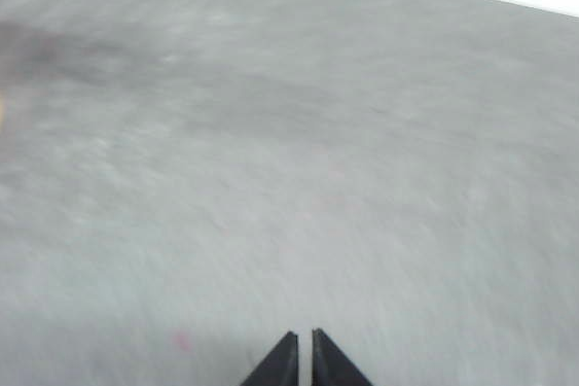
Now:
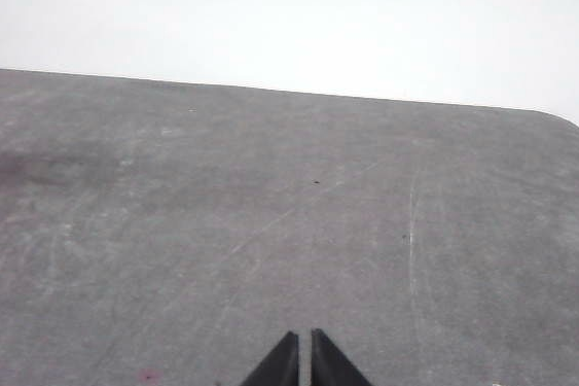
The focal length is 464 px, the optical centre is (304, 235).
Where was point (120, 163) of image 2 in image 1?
[163, 59]
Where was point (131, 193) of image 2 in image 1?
[172, 104]
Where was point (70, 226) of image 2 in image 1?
[106, 144]
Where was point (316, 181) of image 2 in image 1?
[379, 110]
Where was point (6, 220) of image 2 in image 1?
[39, 127]
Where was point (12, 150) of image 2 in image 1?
[45, 29]
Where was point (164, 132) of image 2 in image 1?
[212, 18]
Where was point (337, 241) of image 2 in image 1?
[394, 197]
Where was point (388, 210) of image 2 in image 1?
[455, 161]
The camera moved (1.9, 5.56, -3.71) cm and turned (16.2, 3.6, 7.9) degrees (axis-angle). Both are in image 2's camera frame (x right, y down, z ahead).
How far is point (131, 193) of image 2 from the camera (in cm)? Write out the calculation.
Same point in image 1: (172, 104)
Lens distortion: small
Corrected for the turn = (172, 104) rotated by (-16.2, -3.6, -7.9) degrees = (137, 258)
Disparity in y = 258 - 193 = 65 px
Pixels from centre = 258 - 235 = 23 px
Depth = (focal length × move down - pixels from centre × move ahead) / disparity = (464 × 5.56 - 23 × (-3.71)) / 65 = (2579.84 - (-85.33)) / 65 = 2665.17 / 65 = 41.0 cm
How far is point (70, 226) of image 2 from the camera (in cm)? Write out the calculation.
Same point in image 1: (106, 144)
Lens distortion: small
Corrected for the turn = (106, 144) rotated by (-16.2, -3.6, -7.9) degrees = (70, 306)
Disparity in y = 306 - 226 = 80 px
Pixels from centre = 306 - 235 = 71 px
Depth = (focal length × move down - pixels from centre × move ahead) / disparity = (464 × 5.56 - 71 × (-3.71)) / 80 = (2579.84 - (-263.41)) / 80 = 2843.25 / 80 = 35.5 cm
